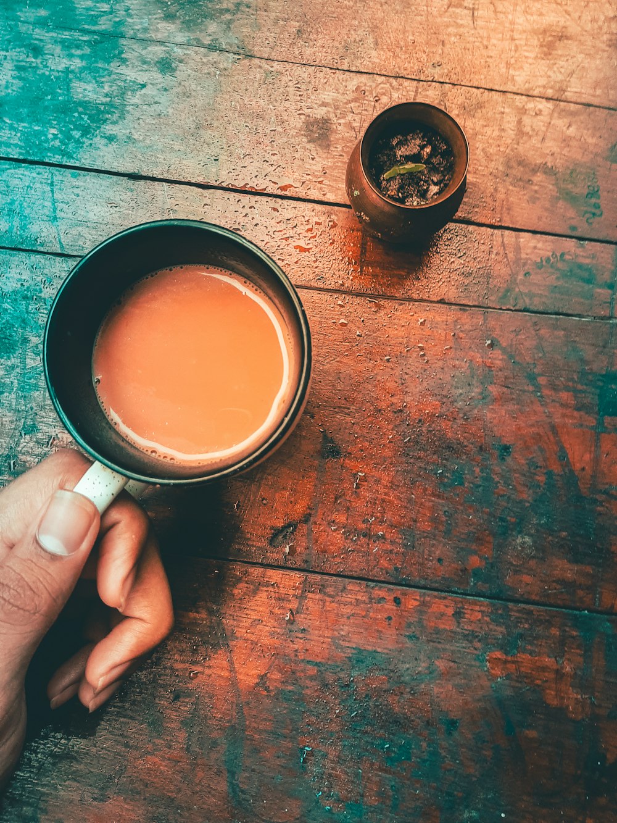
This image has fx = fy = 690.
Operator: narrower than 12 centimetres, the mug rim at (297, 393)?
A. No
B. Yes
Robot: B.
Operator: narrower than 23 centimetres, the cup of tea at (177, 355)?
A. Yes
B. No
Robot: A.
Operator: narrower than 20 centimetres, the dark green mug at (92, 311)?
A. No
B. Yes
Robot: B.
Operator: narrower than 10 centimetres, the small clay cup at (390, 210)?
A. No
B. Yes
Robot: B.
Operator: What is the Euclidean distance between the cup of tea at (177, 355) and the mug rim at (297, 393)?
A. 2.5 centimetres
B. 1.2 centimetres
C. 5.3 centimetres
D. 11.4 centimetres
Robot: C.
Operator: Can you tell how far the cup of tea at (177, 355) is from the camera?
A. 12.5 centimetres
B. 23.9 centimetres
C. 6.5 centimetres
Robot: B.
